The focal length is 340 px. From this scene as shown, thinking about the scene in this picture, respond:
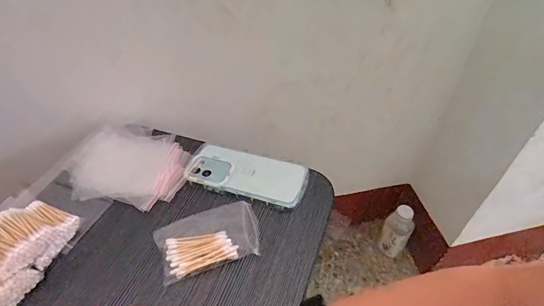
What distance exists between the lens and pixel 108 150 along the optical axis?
0.506 m

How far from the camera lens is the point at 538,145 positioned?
1.837 ft

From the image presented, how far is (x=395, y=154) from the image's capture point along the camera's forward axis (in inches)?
28.91

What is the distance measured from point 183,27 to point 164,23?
0.036m

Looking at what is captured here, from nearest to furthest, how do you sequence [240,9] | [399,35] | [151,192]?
[151,192] < [399,35] < [240,9]

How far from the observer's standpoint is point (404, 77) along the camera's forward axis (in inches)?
22.68

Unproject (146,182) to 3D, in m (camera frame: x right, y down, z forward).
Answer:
(-0.171, 0.041, 0.458)

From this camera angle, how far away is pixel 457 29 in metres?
0.437

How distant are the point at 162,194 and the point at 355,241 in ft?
2.095

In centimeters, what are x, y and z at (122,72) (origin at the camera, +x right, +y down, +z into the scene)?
(-30.4, -16.4, 68.2)

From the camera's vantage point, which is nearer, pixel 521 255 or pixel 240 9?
pixel 240 9

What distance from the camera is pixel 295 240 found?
1.394ft

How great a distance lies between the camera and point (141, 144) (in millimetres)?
510

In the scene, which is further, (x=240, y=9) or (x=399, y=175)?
(x=399, y=175)

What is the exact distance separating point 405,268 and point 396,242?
0.105m

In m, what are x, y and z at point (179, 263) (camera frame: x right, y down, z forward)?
(-0.105, 0.125, 0.380)

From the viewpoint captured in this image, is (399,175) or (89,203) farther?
(399,175)

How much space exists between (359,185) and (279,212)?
43.7 cm

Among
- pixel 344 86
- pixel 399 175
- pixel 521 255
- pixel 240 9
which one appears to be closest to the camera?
pixel 240 9

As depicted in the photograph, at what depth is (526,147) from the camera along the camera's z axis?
0.566m

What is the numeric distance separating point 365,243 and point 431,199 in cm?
23.6

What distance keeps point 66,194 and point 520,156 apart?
0.731 metres

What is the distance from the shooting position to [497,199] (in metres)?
0.646
